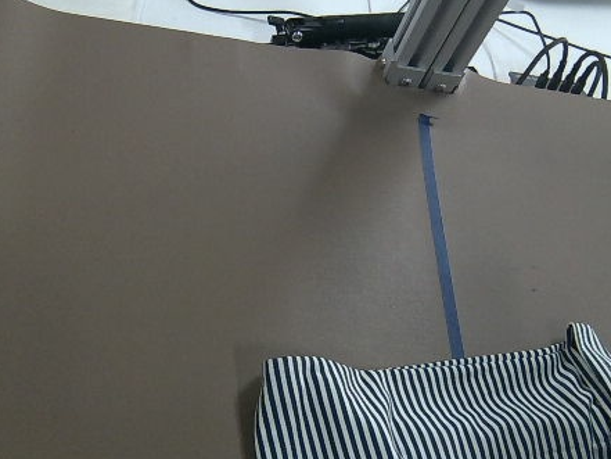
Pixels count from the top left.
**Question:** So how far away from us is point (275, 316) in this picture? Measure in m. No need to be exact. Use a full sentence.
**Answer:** The camera is separated from point (275, 316) by 0.43 meters.

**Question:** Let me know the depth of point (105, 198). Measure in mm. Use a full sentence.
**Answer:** In this image, the depth of point (105, 198) is roughly 447 millimeters.

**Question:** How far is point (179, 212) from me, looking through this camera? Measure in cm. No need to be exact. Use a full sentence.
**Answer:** The z-distance from the camera to point (179, 212) is 46 centimeters.

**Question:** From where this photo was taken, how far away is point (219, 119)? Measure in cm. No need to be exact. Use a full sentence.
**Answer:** The estimated depth of point (219, 119) from the camera is 51 centimeters.

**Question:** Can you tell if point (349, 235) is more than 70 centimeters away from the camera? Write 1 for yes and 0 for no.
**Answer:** 0

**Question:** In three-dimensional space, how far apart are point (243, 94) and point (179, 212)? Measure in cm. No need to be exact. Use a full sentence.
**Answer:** The distance of point (243, 94) from point (179, 212) is about 12 centimeters.

